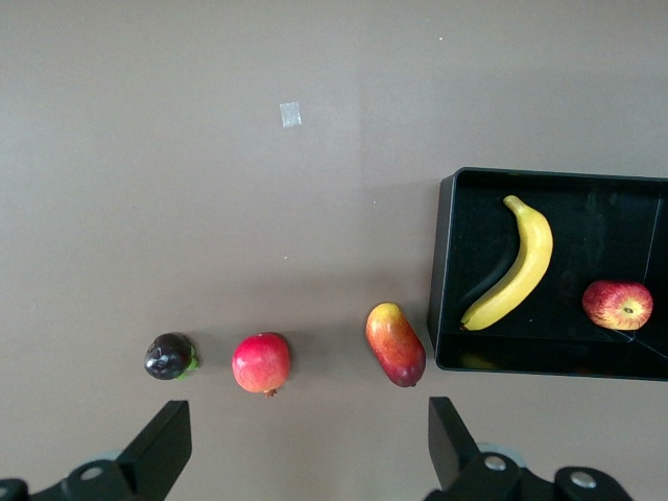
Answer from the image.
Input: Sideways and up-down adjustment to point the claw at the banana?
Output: right by 0.259 m, up by 0.010 m
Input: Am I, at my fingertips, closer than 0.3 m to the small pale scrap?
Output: no
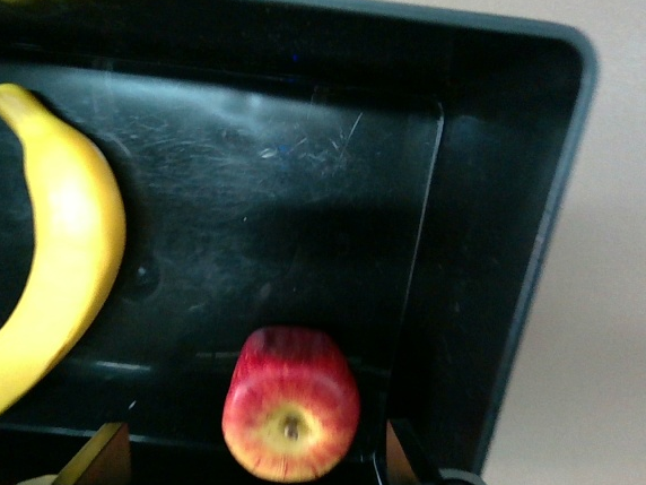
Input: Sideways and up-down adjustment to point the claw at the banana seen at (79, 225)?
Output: left by 0.085 m, up by 0.077 m
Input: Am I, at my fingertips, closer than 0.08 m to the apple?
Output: yes
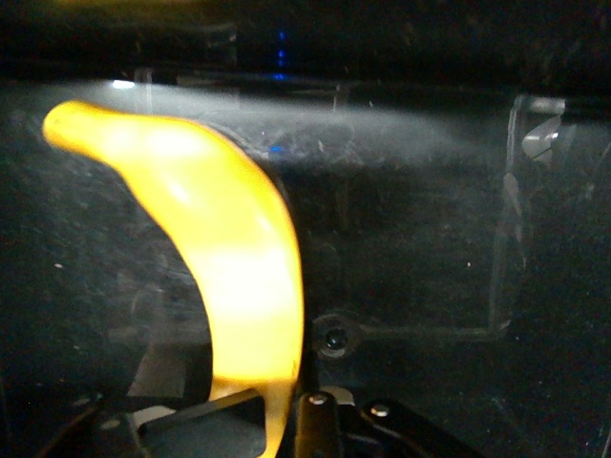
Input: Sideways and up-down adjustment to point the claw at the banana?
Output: left by 0.022 m, up by 0.078 m
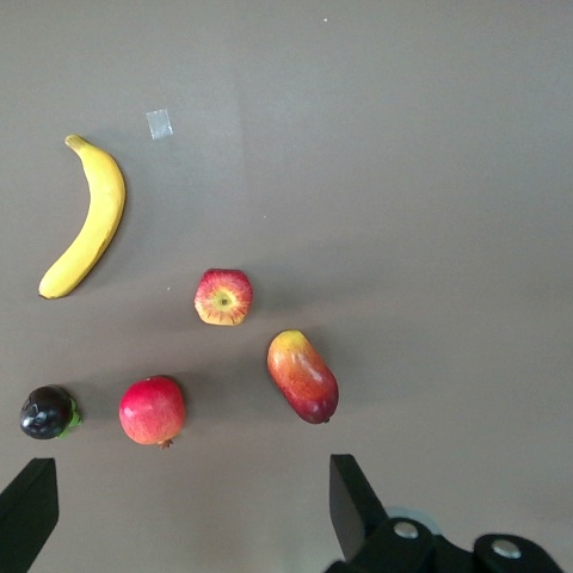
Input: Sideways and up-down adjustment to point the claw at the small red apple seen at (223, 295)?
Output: right by 0.008 m, up by 0.028 m
